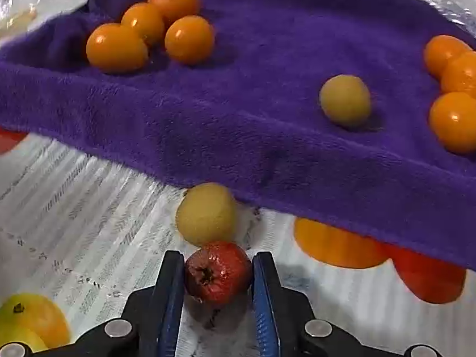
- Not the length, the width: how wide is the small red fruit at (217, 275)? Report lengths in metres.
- 0.023 metres.
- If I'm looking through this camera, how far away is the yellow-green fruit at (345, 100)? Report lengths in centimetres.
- 16.3 centimetres.
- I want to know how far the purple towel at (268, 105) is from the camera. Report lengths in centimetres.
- 18.9 centimetres.
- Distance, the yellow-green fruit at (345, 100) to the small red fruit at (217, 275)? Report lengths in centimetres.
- 10.7 centimetres.
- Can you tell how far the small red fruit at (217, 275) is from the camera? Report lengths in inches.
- 4.4 inches.
